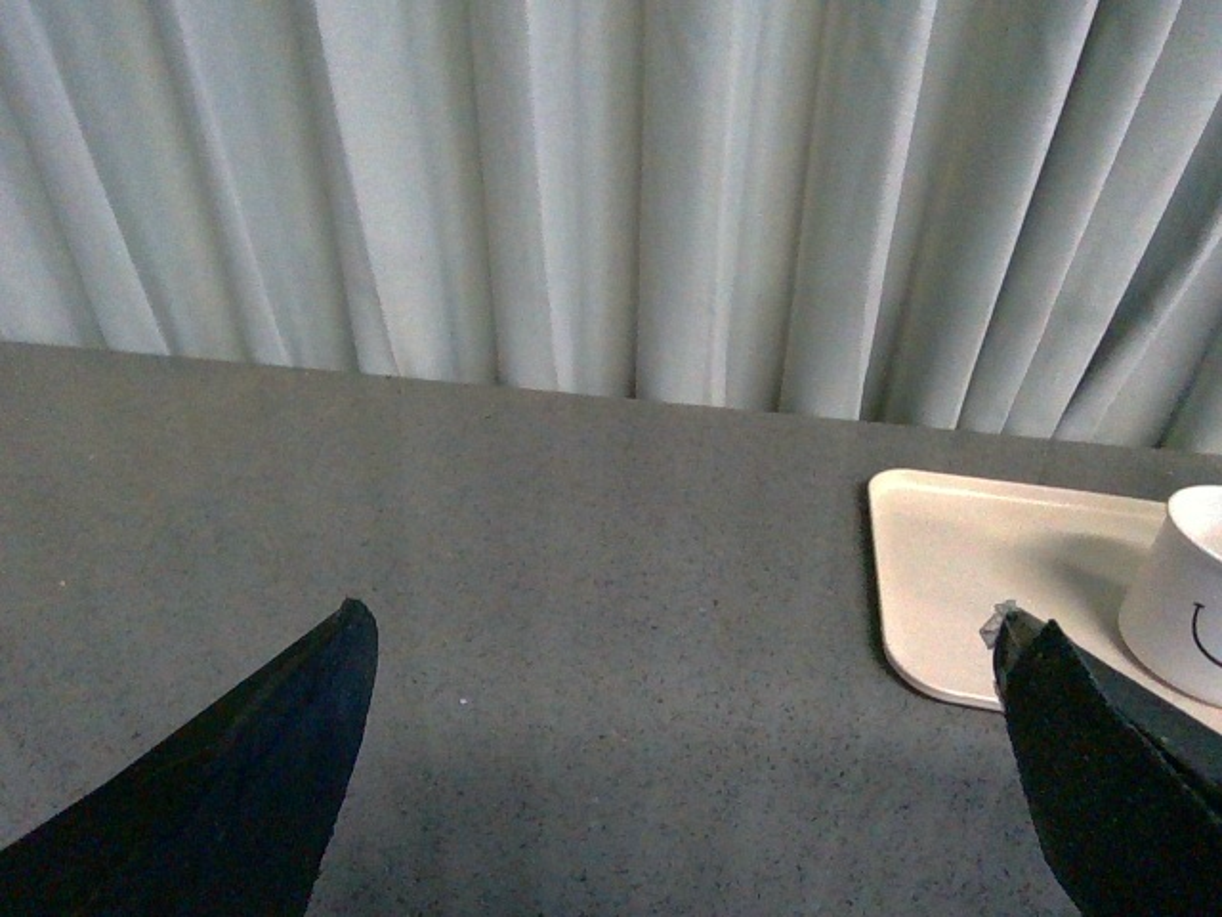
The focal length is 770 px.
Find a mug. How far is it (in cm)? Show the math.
Position in the image: (1184, 595)
Edge pixels: (1170, 499), (1170, 684)
Apparent size = 684 - 499 = 185 px
Actual size ~ 9.8 cm
Depth = focal length * actual size / apparent size = 770 * 9.8 / 185 = 40.8 cm
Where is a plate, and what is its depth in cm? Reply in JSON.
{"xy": [965, 575], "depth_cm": 49.4}
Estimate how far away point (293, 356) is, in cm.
77.8
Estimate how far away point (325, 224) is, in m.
0.681
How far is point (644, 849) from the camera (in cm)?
32.4
